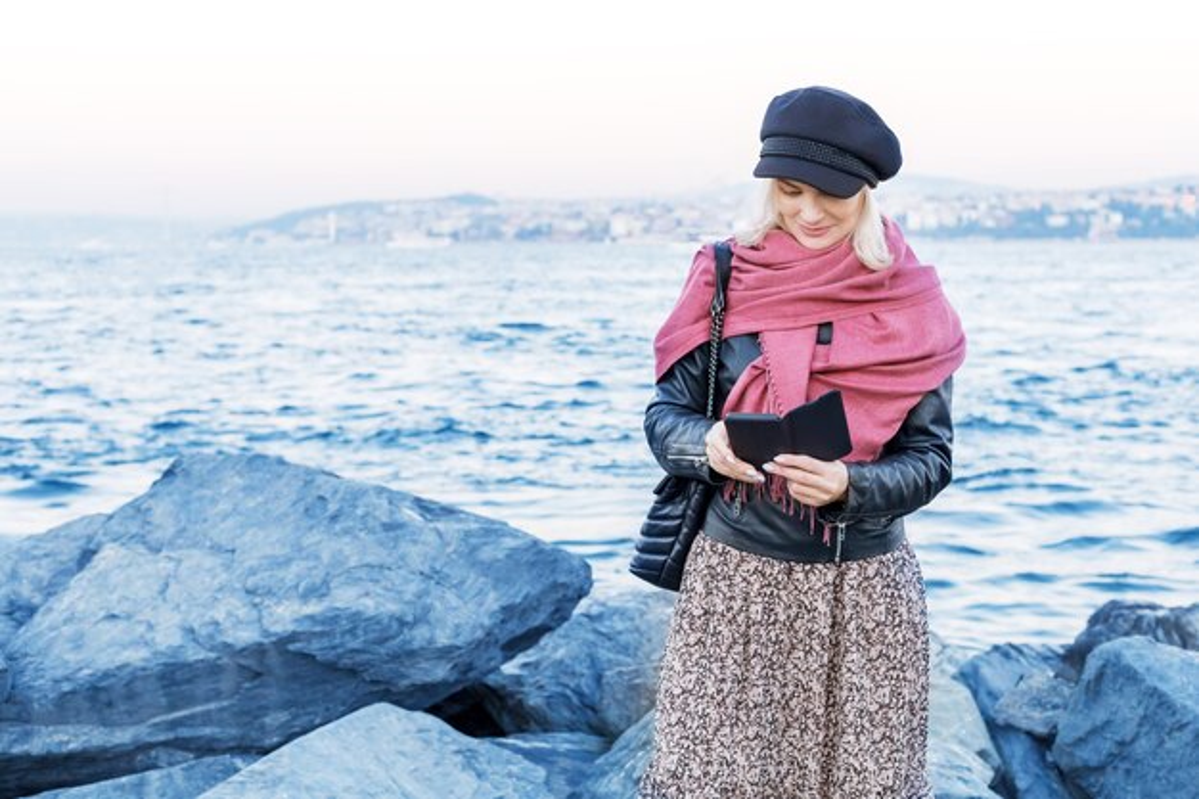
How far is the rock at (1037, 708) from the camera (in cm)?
563.3
